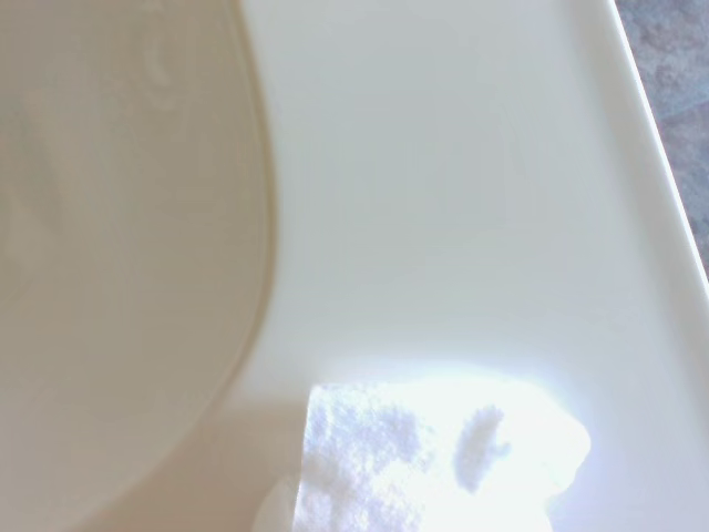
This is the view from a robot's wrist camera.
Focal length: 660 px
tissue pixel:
(432,454)
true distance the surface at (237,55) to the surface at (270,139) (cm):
3
